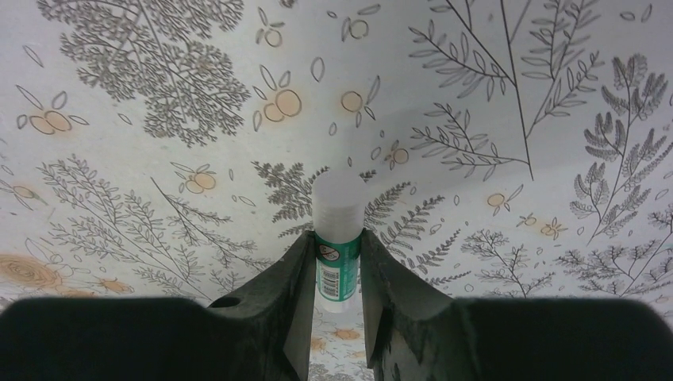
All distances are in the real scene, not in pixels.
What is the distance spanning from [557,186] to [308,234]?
0.388 ft

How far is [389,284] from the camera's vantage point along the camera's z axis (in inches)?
3.33

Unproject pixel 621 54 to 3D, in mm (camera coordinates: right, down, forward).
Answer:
(96, -48, 116)

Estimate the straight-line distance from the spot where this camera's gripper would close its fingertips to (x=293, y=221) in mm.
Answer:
40

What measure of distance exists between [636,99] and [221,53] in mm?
153

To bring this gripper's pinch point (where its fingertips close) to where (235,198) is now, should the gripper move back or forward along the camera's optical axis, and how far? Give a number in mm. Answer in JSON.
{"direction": "forward", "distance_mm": 19}

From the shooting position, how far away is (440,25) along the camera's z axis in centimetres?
11.0

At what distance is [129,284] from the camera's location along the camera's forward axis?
0.231 metres

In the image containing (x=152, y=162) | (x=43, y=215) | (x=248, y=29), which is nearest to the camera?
(x=248, y=29)

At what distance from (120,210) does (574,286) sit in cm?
27.6

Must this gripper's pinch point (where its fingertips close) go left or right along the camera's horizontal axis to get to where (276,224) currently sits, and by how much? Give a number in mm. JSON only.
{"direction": "left", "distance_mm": 33}

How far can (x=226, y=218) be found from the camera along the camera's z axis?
18.0 centimetres

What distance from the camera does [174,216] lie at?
17.9cm

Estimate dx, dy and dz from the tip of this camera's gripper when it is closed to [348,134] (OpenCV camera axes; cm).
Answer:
(0.4, -4.3, -0.8)

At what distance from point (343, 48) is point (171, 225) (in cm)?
13.3

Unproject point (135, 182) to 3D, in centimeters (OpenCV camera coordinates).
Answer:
(-9.8, -0.5, 16.3)

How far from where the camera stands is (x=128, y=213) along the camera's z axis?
0.179m

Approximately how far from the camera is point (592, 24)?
109mm

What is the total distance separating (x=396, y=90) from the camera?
127 millimetres

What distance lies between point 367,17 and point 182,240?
0.154 meters

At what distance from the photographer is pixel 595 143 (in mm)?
141

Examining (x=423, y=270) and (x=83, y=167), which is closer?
(x=83, y=167)

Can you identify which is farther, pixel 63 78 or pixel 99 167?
pixel 99 167

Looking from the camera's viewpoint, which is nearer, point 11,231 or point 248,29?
point 248,29

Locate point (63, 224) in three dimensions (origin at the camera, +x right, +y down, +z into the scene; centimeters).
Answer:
(-15.1, 1.6, 18.6)

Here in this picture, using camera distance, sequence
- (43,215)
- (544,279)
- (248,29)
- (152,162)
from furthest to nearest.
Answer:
(544,279) > (43,215) > (152,162) > (248,29)

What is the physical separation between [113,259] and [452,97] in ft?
0.700
